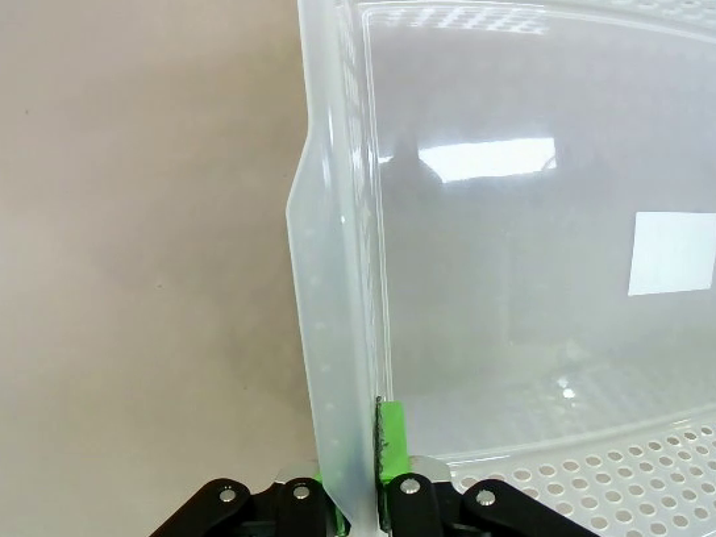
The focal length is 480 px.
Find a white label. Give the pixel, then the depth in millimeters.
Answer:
(673,253), 167 millimeters

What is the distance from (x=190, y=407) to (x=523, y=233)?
14.8 centimetres

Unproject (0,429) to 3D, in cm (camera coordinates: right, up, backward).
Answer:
(-18.6, -8.1, -18.8)

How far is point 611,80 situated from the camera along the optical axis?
147mm

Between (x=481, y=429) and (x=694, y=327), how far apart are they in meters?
0.109

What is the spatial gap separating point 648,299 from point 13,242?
26.2 cm

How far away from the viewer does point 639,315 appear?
0.174 metres

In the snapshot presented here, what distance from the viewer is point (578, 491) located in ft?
0.559

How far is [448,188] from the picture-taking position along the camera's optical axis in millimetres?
158

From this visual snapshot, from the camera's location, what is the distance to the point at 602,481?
0.566 ft

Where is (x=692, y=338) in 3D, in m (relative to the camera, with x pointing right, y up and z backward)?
(0.153, -0.030, -0.178)

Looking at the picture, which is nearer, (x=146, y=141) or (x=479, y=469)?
(x=146, y=141)

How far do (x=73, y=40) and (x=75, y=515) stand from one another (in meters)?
0.234

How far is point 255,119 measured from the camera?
151 mm

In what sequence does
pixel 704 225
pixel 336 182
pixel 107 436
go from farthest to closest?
pixel 107 436, pixel 704 225, pixel 336 182

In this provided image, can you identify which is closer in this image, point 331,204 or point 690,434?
point 331,204

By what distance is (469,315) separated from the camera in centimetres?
17.1

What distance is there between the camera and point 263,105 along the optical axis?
150mm
